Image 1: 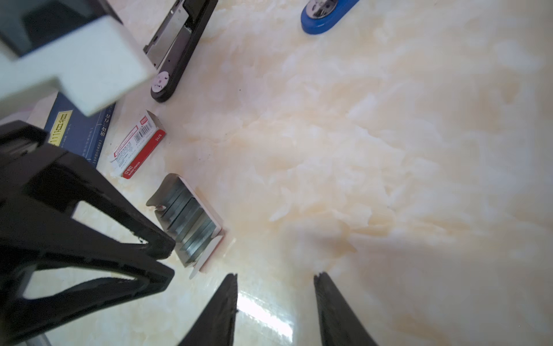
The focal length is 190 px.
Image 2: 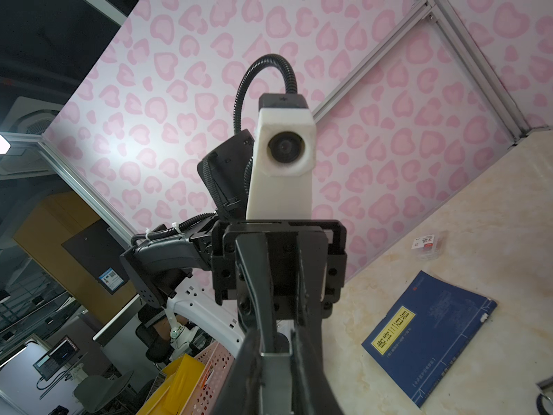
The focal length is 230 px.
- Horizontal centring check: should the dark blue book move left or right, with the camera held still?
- Left.
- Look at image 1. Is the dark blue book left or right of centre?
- Left.
